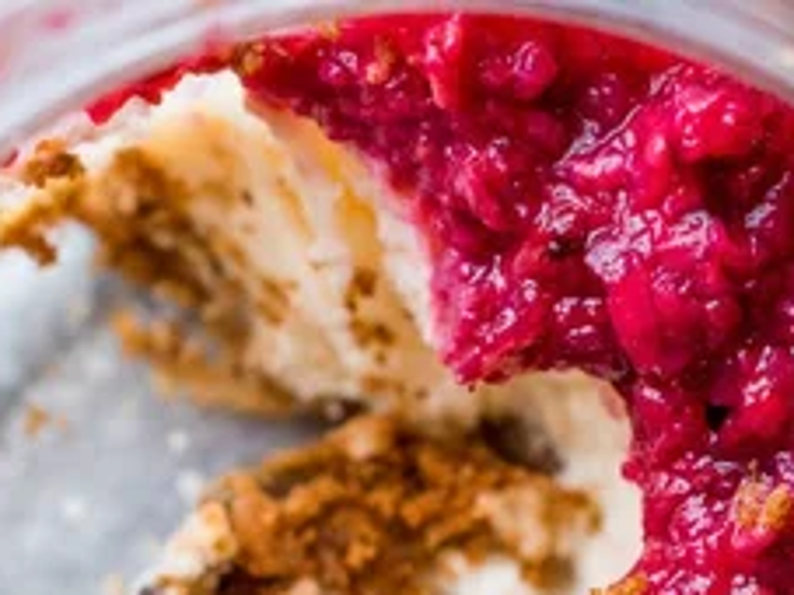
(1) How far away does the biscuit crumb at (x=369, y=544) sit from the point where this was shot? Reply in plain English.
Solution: From where the picture was taken, the biscuit crumb at (x=369, y=544) is about 0.223 m away.
